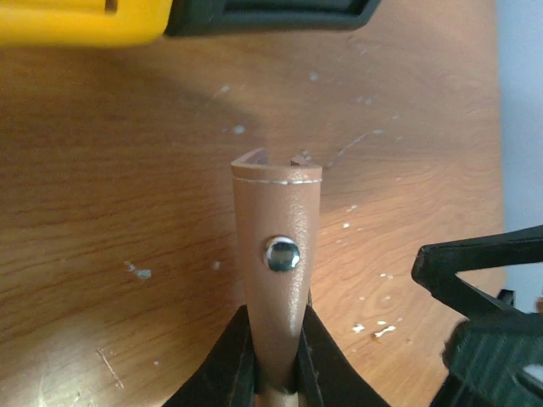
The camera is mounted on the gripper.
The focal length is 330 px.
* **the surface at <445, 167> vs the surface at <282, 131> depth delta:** 18 centimeters
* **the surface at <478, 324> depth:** 9 centimeters
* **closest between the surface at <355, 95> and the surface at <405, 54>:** The surface at <355, 95>
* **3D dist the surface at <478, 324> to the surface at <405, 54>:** 26 centimeters
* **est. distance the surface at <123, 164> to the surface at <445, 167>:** 34 centimeters
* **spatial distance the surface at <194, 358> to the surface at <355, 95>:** 18 centimeters
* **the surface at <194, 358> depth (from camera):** 13 centimeters
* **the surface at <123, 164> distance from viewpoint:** 11 centimeters
